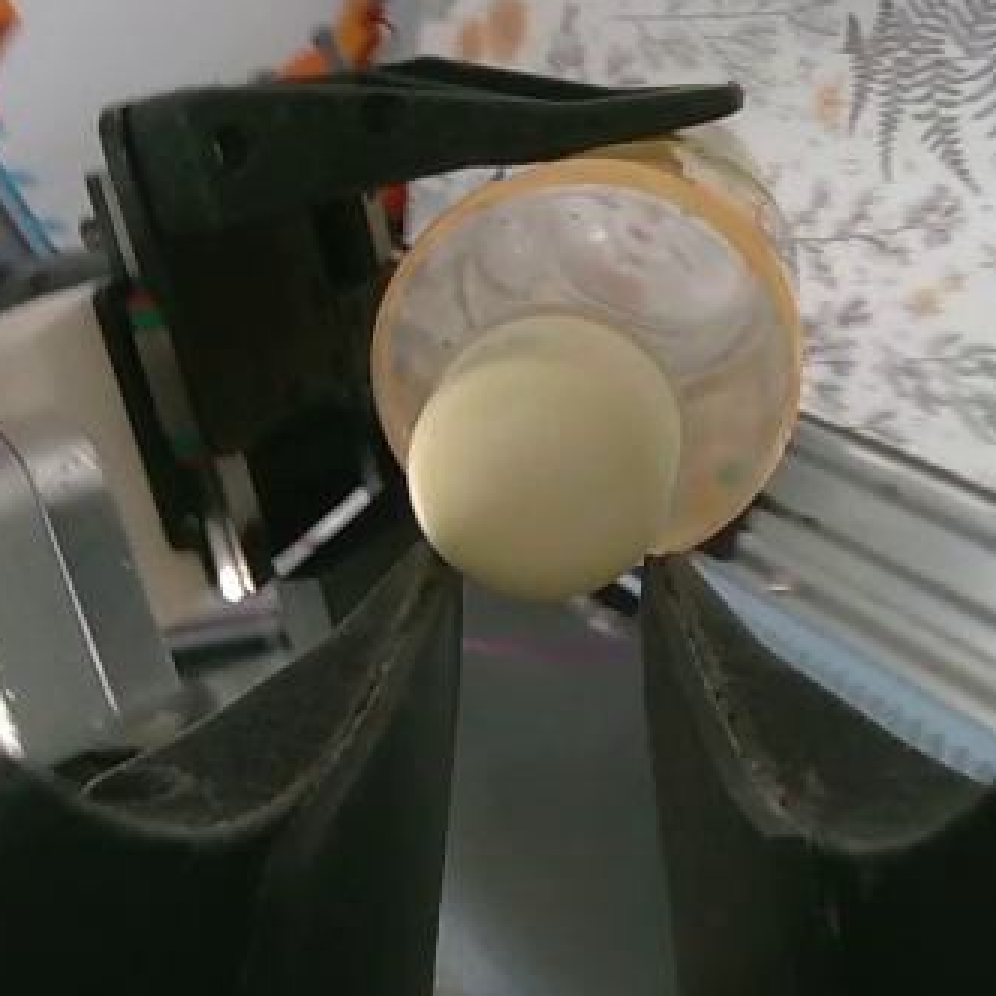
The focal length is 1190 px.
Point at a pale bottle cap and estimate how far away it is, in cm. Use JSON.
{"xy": [546, 461], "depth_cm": 13.1}
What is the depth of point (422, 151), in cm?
21.7
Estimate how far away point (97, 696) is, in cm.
15.9
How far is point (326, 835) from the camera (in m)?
0.06
